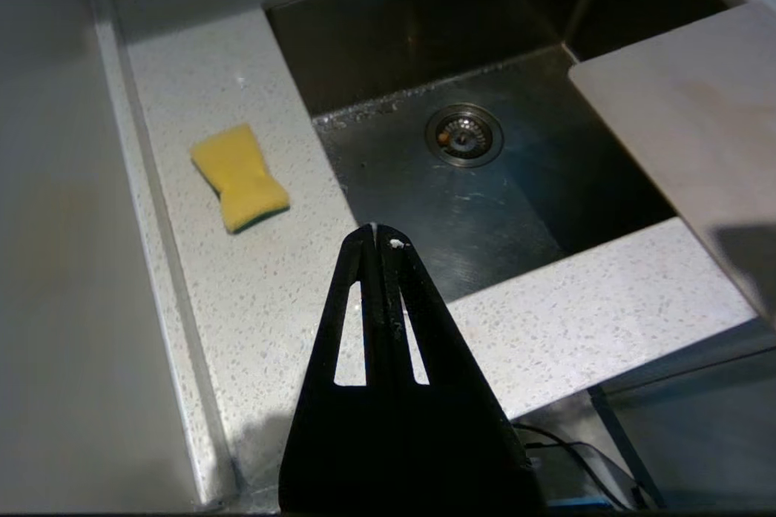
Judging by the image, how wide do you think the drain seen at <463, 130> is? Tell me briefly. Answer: Just about 11.8 cm.
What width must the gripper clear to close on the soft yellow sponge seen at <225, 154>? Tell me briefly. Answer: 4.7 cm or so.
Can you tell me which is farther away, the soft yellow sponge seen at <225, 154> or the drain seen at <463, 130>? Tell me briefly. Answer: The drain lies farther out.
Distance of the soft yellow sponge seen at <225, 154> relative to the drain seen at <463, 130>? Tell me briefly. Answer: That's roughly 45.5 cm.
